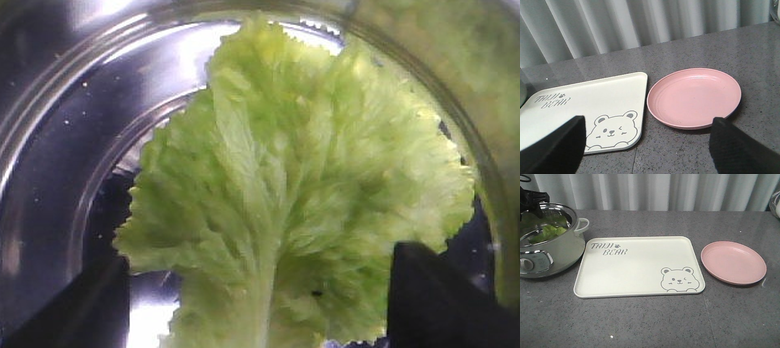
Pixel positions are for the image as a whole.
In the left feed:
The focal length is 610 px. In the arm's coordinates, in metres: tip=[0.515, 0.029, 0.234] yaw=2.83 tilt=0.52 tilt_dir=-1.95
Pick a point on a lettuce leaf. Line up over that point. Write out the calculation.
Lettuce leaf: at (295, 175)
Spot straight below the gripper: (239, 262)
Offset right in the image ~ 0.020 m
Offset up in the image ~ 0.030 m
Image right, in the arm's axes = (cos(yaw), sin(yaw)) = (cos(2.83), sin(2.83)) = (-0.952, 0.307)
Image up, in the arm's axes = (-sin(yaw), cos(yaw)) = (-0.307, -0.952)
Move = offset right * image right + offset up * image up = 0.020 * (-0.952, 0.307) + 0.030 * (-0.307, -0.952) = (-0.028, -0.022) m
Target = tip + move = (0.515, 0.029) + (-0.028, -0.022) = (0.487, 0.007) m
Length of the move = sqrt((-0.028)**2 + (-0.022)**2) = 0.036 m
Lined up already (within 0.02 m)? 0.036 >= 0.02, so no
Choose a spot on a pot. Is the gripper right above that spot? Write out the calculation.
Pot: at (0, 50)
Spot straight below the gripper: (239, 262)
Offset right in the image ~ -0.070 m
Offset up in the image ~ 0.061 m
Image right, in the arm's axes = (cos(yaw), sin(yaw)) = (cos(2.83), sin(2.83)) = (-0.952, 0.307)
Image up, in the arm's axes = (-sin(yaw), cos(yaw)) = (-0.307, -0.952)
Move = offset right * image right + offset up * image up = -0.070 * (-0.952, 0.307) + 0.061 * (-0.307, -0.952) = (0.048, -0.080) m
Target = tip + move = (0.515, 0.029) + (0.048, -0.080) = (0.563, -0.051) m
Length of the move = sqrt(0.048**2 + (-0.080)**2) = 0.093 m
Lined up (within 0.02 m)? 0.093 >= 0.02, so no
